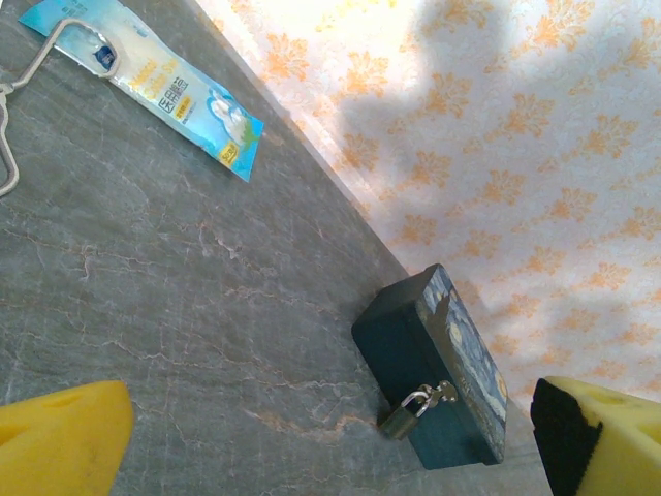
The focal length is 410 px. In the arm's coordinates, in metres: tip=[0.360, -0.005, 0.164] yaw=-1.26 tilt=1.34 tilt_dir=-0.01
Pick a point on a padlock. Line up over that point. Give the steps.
Padlock: pixel (398, 426)
Going straight down, the gripper lands at: (36, 486)
Gap right in the picture ≈ 0.264 m
Gap up in the picture ≈ 0.086 m
Picture right, in the arm's axes = (cos(yaw), sin(yaw)) = (cos(-1.26), sin(-1.26)) = (0.306, -0.952)
Picture up, in the arm's axes = (-sin(yaw), cos(yaw)) = (0.952, 0.306)
Move = gap right × picture right + gap up × picture up = 0.264 × (0.306, -0.952) + 0.086 × (0.952, 0.306) = (0.163, -0.225) m
Goal = tip + move = (0.360, -0.005) + (0.163, -0.225) = (0.523, -0.230) m
Distance to move = √(0.163² + (-0.225)²) = 0.278 m
Lined up to begin with (within 0.02 m)? 0.278 ≥ 0.02, so no
